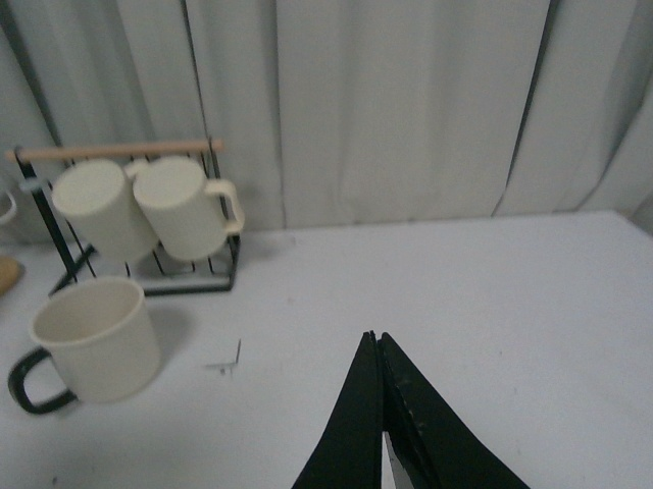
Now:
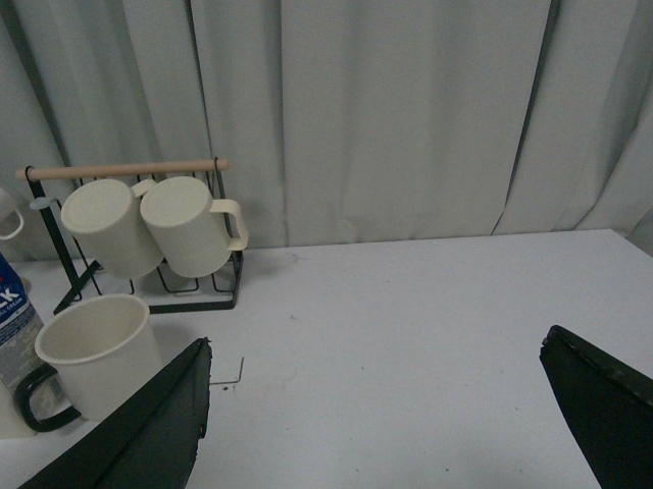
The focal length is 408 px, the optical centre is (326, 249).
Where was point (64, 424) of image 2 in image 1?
[60, 406]
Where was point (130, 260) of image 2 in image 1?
[124, 242]
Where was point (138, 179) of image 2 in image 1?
[131, 160]
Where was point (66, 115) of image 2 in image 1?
[56, 94]
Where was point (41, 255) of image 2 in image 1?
[35, 238]
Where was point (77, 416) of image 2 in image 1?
[72, 398]
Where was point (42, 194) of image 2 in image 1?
[33, 174]
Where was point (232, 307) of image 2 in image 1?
[229, 290]
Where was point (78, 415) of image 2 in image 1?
[73, 397]
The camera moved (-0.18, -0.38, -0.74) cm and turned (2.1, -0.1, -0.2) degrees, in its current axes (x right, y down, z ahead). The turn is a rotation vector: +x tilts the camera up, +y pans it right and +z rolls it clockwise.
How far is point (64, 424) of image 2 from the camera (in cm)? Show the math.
In image 1: (60, 406)
Lens distortion: small
Corrected for the turn = (60, 406) rotated by (-2.1, 0.1, 0.2) degrees = (56, 422)
Parallax in x = 56 − 64 = -8 px, too small to triangulate
Estimated depth ≈ 36.1 cm
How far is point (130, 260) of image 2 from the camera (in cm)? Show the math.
In image 1: (124, 242)
Lens distortion: small
Corrected for the turn = (124, 242) rotated by (-2.1, 0.1, 0.2) degrees = (125, 256)
Parallax in x = 125 − 130 = -5 px, too small to triangulate
Estimated depth ≈ 45.5 cm
